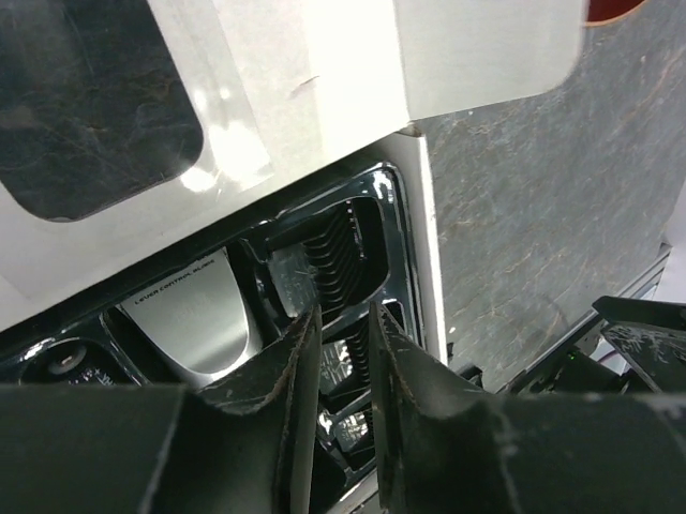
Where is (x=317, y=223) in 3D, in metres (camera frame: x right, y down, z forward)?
(-0.012, -0.013, 0.158)

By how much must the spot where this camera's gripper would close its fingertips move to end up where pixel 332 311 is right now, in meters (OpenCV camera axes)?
(-0.005, 0.004, 0.034)

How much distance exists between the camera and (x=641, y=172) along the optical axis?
1.527 feet

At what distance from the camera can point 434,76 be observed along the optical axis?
0.443 ft

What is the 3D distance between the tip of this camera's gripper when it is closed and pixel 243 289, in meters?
0.04

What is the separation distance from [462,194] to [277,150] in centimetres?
19.1

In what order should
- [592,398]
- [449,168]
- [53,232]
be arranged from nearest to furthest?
[592,398] → [53,232] → [449,168]

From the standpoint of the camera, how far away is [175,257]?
0.13 m

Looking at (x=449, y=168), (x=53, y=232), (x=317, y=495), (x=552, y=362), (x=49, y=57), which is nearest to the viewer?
(x=53, y=232)

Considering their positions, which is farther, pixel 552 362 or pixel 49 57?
pixel 552 362

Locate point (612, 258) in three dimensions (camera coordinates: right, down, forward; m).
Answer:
(0.332, 0.000, 0.525)

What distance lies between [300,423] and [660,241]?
71.1cm

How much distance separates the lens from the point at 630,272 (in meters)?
0.59

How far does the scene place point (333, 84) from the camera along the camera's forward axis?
0.13m

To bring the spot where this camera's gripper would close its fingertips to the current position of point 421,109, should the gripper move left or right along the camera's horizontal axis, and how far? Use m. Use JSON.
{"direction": "right", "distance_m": 0.027}

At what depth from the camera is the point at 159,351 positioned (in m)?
0.14

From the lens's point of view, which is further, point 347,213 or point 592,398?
point 347,213

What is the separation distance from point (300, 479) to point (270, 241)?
3.06 inches

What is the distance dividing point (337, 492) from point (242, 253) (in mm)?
171

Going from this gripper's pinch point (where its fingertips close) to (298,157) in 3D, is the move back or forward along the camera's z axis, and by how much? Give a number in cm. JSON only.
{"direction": "back", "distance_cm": 1.8}

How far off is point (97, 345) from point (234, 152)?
7.2 centimetres

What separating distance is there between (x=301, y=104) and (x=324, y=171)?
0.03m

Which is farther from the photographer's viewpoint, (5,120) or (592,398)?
(5,120)

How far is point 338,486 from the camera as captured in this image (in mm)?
247

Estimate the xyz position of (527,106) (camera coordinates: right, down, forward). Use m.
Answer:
(0.124, -0.106, 0.290)

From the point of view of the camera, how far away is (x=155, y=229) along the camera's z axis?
0.372ft

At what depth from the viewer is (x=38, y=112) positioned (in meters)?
0.14
